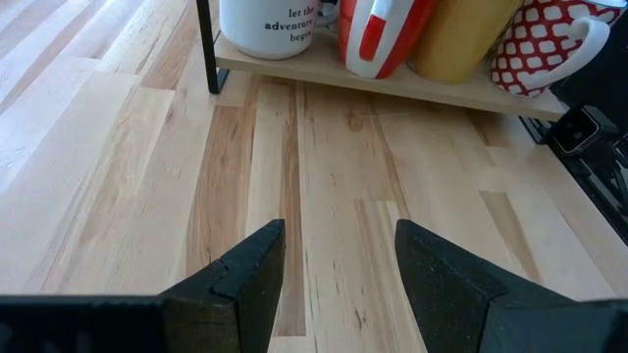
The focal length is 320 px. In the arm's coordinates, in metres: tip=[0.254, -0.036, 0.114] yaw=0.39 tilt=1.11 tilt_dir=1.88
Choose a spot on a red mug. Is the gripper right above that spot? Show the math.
Red mug: at (380, 24)
Going straight down, the gripper lands at: (302, 346)
Gap right in the image ≈ 0.047 m
Gap up in the image ≈ 0.225 m
Image right, in the arm's axes = (cos(yaw), sin(yaw)) = (cos(0.39), sin(0.39)) = (0.925, 0.380)
Image up, in the arm's axes = (-sin(yaw), cos(yaw)) = (-0.380, 0.925)
Move = gap right * image right + gap up * image up = 0.047 * (0.925, 0.380) + 0.225 * (-0.380, 0.925) = (-0.042, 0.226) m
Goal = tip + move = (0.254, -0.036) + (-0.042, 0.226) = (0.212, 0.190) m
Distance to move = sqrt((-0.042)^2 + 0.226^2) = 0.230 m
Lined up (within 0.02 m)? 0.230 >= 0.02, so no
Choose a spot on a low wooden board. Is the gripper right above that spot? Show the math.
Low wooden board: at (315, 67)
Going straight down, the gripper lands at: (302, 346)
Gap right in the image ≈ 0.000 m
Gap up in the image ≈ 0.256 m
Image right, in the arm's axes = (cos(yaw), sin(yaw)) = (cos(0.39), sin(0.39)) = (0.925, 0.380)
Image up, in the arm's axes = (-sin(yaw), cos(yaw)) = (-0.380, 0.925)
Move = gap right * image right + gap up * image up = 0.000 * (0.925, 0.380) + 0.256 * (-0.380, 0.925) = (-0.097, 0.237) m
Goal = tip + move = (0.254, -0.036) + (-0.097, 0.237) = (0.157, 0.201) m
Distance to move = sqrt((-0.097)^2 + 0.237^2) = 0.256 m
Lined up (within 0.02 m)? 0.256 >= 0.02, so no
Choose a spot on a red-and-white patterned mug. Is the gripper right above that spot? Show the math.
Red-and-white patterned mug: at (556, 33)
Going straight down, the gripper lands at: (302, 346)
Gap right in the image ≈ 0.226 m
Gap up in the image ≈ 0.251 m
Image right, in the arm's axes = (cos(yaw), sin(yaw)) = (cos(0.39), sin(0.39)) = (0.925, 0.380)
Image up, in the arm's axes = (-sin(yaw), cos(yaw)) = (-0.380, 0.925)
Move = gap right * image right + gap up * image up = 0.226 * (0.925, 0.380) + 0.251 * (-0.380, 0.925) = (0.114, 0.318) m
Goal = tip + move = (0.254, -0.036) + (0.114, 0.318) = (0.368, 0.282) m
Distance to move = sqrt(0.114^2 + 0.318^2) = 0.338 m
Lined up (within 0.02 m)? 0.338 >= 0.02, so no
